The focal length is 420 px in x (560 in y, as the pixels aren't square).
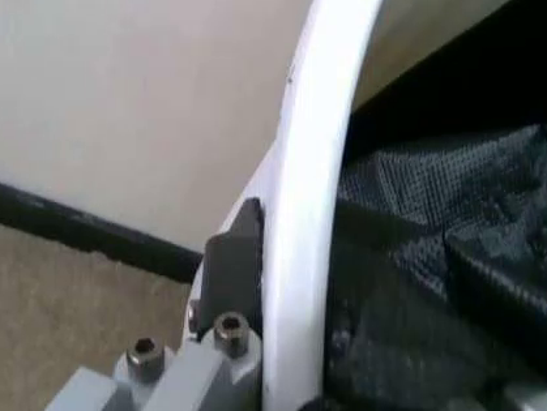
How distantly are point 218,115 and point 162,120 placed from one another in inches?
2.35

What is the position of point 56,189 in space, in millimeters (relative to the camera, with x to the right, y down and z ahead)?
(-263, -14, 486)

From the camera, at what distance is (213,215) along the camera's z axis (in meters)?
0.514

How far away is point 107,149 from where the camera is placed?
455 millimetres

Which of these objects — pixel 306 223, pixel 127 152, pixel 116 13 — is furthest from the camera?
pixel 127 152

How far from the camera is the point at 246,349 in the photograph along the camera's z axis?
0.087m

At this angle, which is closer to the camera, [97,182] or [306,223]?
[306,223]

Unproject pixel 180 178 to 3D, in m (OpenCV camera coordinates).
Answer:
(-0.108, -0.023, 0.480)

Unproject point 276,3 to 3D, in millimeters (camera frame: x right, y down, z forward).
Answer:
(1, -132, 374)

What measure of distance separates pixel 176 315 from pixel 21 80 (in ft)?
0.920

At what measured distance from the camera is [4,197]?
481 mm

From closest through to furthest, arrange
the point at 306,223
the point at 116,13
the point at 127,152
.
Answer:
the point at 306,223 → the point at 116,13 → the point at 127,152

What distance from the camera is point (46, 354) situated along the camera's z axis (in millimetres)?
452

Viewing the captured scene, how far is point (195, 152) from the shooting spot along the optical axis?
0.460 meters

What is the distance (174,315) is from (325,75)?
0.503m

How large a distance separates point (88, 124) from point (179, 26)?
13.8 centimetres

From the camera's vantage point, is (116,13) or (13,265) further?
(13,265)

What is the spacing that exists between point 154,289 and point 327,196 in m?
0.510

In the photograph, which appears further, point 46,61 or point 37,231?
point 37,231

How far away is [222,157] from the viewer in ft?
1.528

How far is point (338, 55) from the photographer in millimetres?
83

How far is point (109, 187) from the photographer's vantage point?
0.485m

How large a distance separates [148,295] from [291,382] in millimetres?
498
